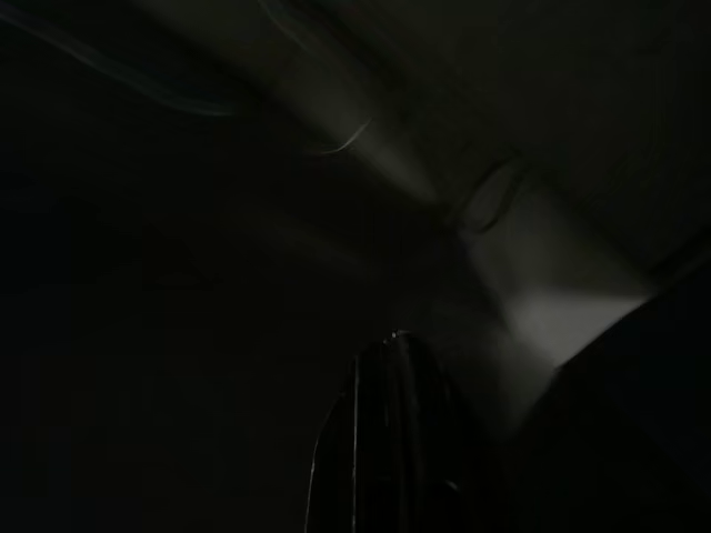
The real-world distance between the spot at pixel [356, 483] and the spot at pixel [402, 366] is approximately 2.8 centimetres.
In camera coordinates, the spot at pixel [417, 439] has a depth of 7.6 centimetres.
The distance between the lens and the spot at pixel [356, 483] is 6.9 centimetres.
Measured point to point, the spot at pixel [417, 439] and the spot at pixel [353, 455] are 1.1 centimetres apart.
